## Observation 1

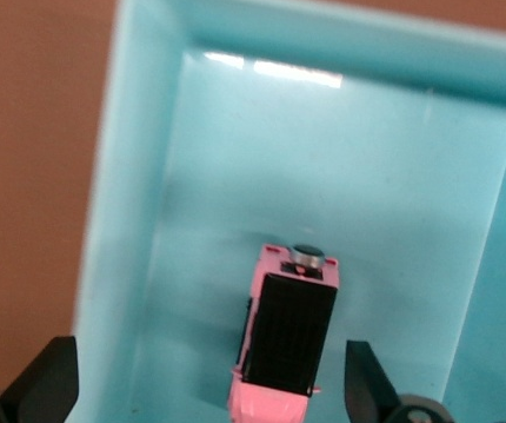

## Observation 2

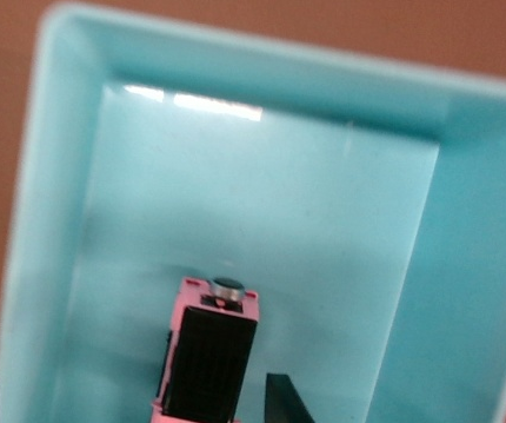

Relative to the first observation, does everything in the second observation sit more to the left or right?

left

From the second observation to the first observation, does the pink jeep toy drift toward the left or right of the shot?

right

